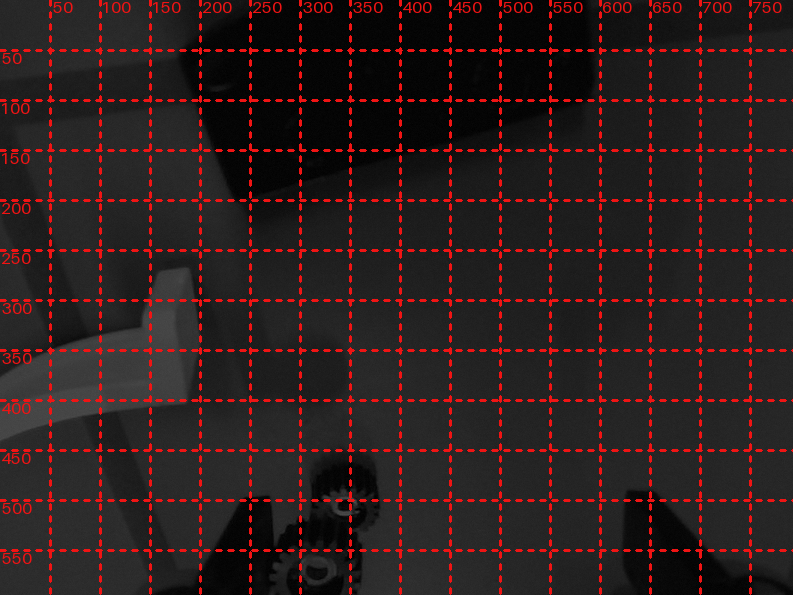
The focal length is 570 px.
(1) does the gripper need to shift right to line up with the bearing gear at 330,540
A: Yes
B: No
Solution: B
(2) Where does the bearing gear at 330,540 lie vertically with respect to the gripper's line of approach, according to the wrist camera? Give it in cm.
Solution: Down: 1.3 cm.
